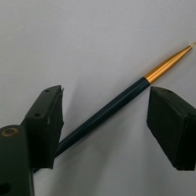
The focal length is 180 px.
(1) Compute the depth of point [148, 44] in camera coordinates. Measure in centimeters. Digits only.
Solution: 13.0
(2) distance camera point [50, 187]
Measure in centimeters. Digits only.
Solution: 12.6
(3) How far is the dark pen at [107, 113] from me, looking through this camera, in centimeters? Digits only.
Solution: 12.4
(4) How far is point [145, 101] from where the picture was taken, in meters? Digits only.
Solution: 0.128
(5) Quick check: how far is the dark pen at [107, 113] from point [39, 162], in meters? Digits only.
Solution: 0.061
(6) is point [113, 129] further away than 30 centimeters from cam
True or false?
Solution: False.
